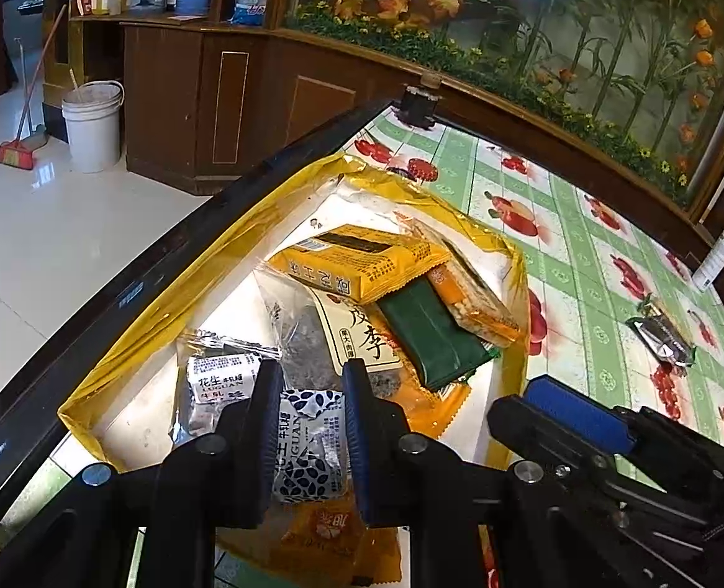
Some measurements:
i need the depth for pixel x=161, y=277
22.4 cm from the camera.

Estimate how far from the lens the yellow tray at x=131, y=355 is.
I'd estimate 14.9 cm.

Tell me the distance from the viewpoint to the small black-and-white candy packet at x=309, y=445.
About 11.3 cm.

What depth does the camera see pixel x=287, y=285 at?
Estimated at 19.3 cm.

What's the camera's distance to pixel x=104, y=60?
Approximately 129.1 cm.

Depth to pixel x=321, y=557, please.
Looks like 11.9 cm.

